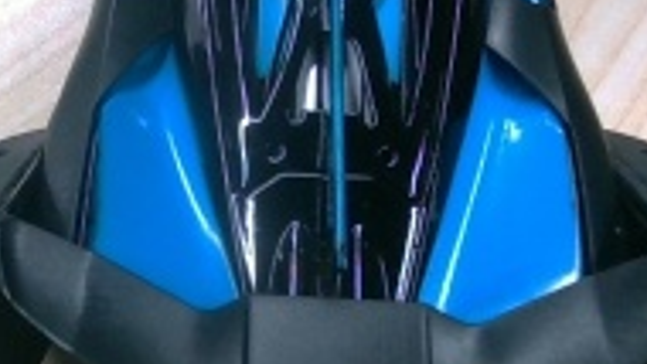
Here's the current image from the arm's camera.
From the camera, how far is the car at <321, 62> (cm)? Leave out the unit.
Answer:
8
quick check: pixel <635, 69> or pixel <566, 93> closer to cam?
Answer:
pixel <566, 93>
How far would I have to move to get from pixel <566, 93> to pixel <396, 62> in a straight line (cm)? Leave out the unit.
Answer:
2
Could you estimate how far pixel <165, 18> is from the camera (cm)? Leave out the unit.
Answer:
8
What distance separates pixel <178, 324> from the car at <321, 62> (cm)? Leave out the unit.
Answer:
3
